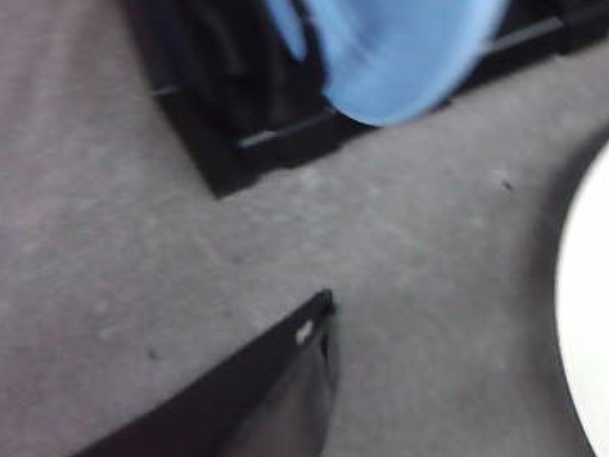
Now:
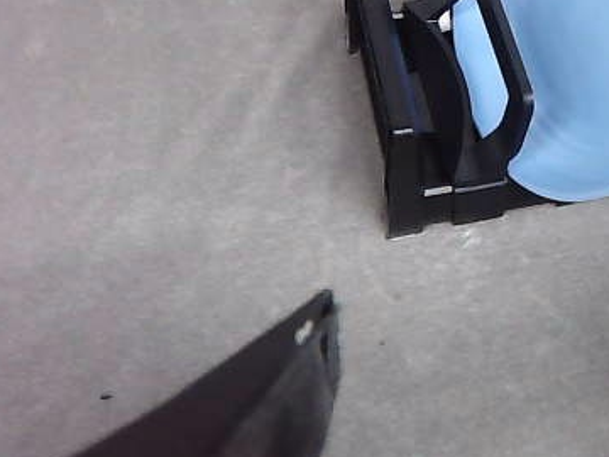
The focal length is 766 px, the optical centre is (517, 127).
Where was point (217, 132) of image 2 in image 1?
[3, 125]
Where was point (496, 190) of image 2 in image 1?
[321, 124]
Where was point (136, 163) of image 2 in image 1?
out of view
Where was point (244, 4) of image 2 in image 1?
out of view
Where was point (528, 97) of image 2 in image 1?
[316, 23]
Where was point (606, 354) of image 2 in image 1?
[472, 269]
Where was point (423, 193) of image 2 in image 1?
[240, 145]
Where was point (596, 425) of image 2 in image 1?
[469, 345]
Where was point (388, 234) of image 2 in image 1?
[216, 196]
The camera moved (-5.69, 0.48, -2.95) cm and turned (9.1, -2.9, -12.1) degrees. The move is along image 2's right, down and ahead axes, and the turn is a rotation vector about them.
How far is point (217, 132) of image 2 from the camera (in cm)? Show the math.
Same point in image 1: (3, 125)
Lens distortion: small
Without the rotation = (3, 125) rotated by (-9.1, 2.9, 12.1) degrees = (55, 144)
Shift in x = 55 - 217 = -162 px
Pixels from centre = 55 - 517 = -462 px
Depth = (focal length · move right - pixels from centre · move ahead) / shift = (766 · (-5.69) - (-462) · (-2.95)) / (-162) = (-4358.54 - 1362.9) / (-162) = -5721.44 / (-162) = 35.3 cm
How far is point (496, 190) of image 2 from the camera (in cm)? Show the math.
Same point in image 1: (321, 124)
Lens distortion: small
Without the rotation = (321, 124) rotated by (-9.1, 2.9, 12.1) degrees = (352, 208)
Shift in x = 352 - 496 = -144 px
Pixels from centre = 352 - 517 = -165 px
Depth = (focal length · move right - pixels from centre · move ahead) / shift = (766 · (-5.69) - (-165) · (-2.95)) / (-144) = (-4358.54 - 486.75) / (-144) = -4845.29 / (-144) = 33.6 cm
